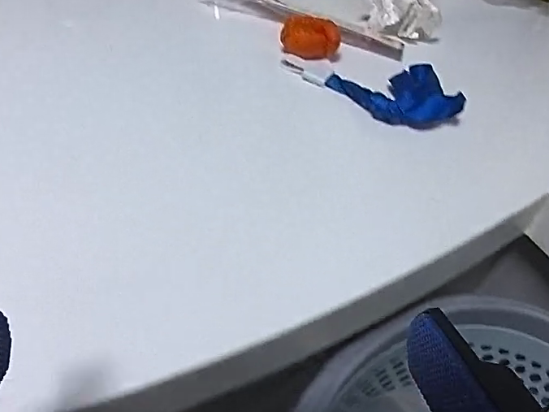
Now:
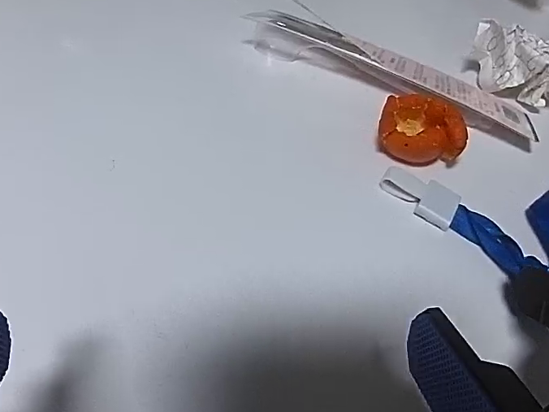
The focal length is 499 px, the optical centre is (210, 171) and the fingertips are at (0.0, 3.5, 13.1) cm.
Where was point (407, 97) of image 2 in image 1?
[299, 17]
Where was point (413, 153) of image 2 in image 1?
[304, 50]
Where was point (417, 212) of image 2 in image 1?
[303, 77]
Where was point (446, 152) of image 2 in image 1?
[327, 50]
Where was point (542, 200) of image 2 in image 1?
[398, 75]
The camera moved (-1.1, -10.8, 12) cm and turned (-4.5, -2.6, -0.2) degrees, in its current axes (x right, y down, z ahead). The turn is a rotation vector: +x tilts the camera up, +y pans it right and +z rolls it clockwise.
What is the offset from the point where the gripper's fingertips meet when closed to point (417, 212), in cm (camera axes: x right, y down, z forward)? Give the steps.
In image 1: (303, 77)
Lens distortion: noticeable, but triangulation still works here
Without the rotation = (303, 77) rotated by (4.5, 2.6, 0.2) degrees = (329, 35)
Disparity in y = 35 - 212 = -177 px
Pixels from centre = 35 - 171 = -136 px
Depth = (focal length * move down - pixels from centre * move ahead) / disparity = (499 * (-10.8) - (-136) * 12) / (-177) = (-5389.2 - (-1632)) / (-177) = -3757.2 / (-177) = 21.2 cm
Right of the camera ~ 9.3 cm
Down from the camera ~ 1.9 cm
From the fingertips = (right, down, depth) - fingertips = (9.3, 1.9, 21.2) - (0.0, 3.5, 13.1) = (9.3, -1.6, 8.1) cm
Would the fingertips close on that exact spot? no
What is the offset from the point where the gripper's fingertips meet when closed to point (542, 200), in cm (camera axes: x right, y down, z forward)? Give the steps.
In image 1: (398, 75)
Lens distortion: too large to triangulate
Depth by eye ~ 20.3 cm
Right of the camera ~ 16.1 cm
Down from the camera ~ 1.4 cm
From the fingertips = (right, down, depth) - fingertips = (16.1, 1.4, 20.3) - (0.0, 3.5, 13.1) = (16.1, -2.1, 7.2) cm
Would the fingertips close on that exact spot? no
